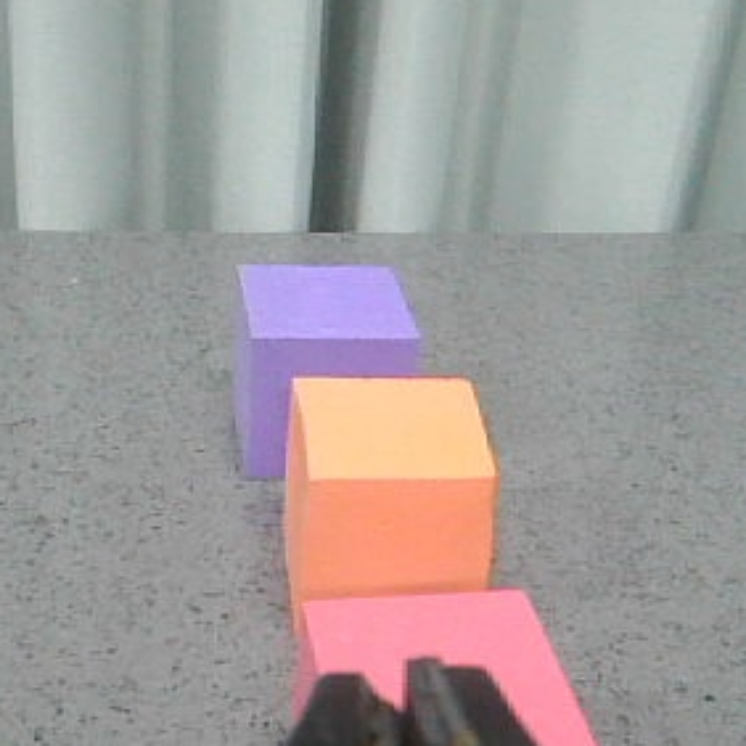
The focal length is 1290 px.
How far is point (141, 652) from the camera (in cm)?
39.5
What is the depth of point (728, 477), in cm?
51.3
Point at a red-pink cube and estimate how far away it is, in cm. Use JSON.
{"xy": [490, 630], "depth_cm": 32.5}
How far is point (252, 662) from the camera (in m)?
0.396
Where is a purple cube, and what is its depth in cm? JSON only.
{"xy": [316, 321], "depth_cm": 46.3}
